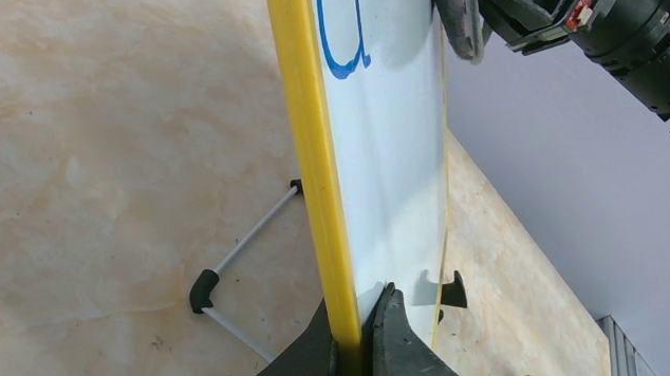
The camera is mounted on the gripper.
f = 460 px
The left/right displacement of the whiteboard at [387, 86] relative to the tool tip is 0.008 m right.
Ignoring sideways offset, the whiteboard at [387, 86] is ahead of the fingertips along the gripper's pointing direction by 0.046 m.
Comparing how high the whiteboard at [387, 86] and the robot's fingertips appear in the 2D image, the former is higher.
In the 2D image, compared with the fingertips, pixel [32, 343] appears lower.
